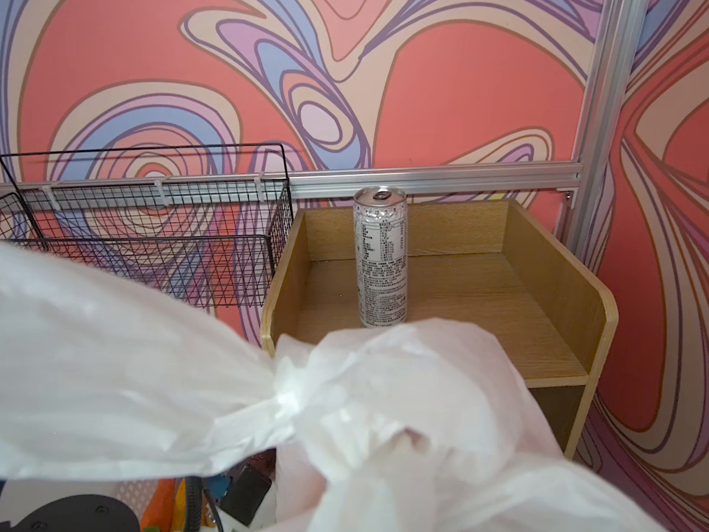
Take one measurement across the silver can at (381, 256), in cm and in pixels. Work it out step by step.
Real span ≈ 5.3 cm
Opposite edges: (356, 256), (407, 256)
Span in pixels = 407 − 356 = 51 px
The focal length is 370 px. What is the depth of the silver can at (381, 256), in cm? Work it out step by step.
Depth = focal length × real span ÷ span in pixels = 370 × 5.3 ÷ 51 = 38.5 cm
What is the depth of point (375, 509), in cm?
7.2
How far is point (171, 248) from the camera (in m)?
0.599
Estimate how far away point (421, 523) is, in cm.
6.9
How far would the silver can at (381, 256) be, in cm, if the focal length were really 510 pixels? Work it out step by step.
Depth = focal length × real span ÷ span in pixels = 510 × 5.3 ÷ 51 = 53.0 cm
